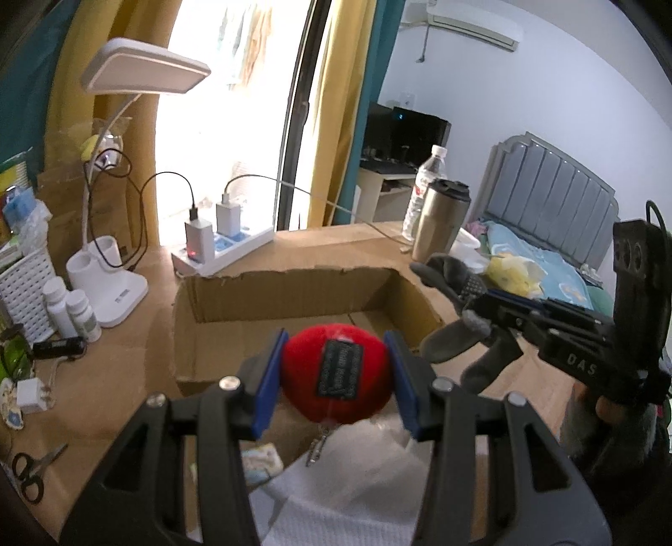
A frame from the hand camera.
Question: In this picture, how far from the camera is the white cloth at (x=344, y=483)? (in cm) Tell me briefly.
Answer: Depth: 13 cm.

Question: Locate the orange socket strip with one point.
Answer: There isn't an orange socket strip in this view.

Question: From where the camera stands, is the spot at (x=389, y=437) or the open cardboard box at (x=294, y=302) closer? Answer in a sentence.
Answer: It looks like the spot at (x=389, y=437) is nearer.

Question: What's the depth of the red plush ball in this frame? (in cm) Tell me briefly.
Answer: 9 cm or so.

